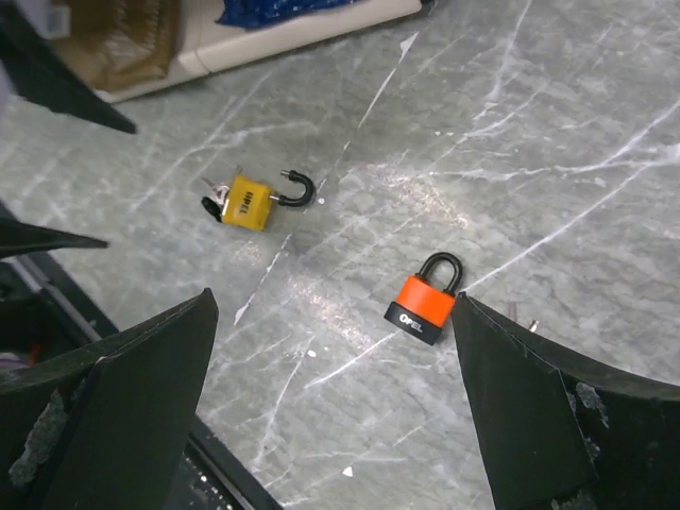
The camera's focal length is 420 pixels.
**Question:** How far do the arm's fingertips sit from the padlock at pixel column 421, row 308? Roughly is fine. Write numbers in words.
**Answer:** Eight inches.

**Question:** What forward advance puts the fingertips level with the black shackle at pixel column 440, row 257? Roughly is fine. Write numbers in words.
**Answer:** Five inches.

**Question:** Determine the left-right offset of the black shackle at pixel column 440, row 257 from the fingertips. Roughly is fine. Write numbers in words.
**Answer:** Three inches to the right.

